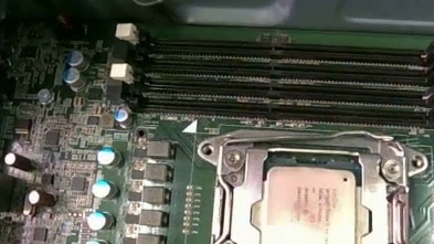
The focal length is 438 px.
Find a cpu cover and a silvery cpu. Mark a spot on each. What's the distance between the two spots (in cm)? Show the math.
Cpu cover: at (393, 204), depth ≈ 18.5 cm
Silvery cpu: at (310, 215), depth ≈ 18.4 cm
Gap in the image plane ≈ 3.6 cm
Depth gap = 18.5 − 18.4 = 0.1 cm
Distance = √(gap in the image plane² + depth gap²) = √(3.6² + 0.1²) = 3.6 cm
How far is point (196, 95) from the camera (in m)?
0.208
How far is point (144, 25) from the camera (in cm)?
21.8
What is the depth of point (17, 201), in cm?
20.1
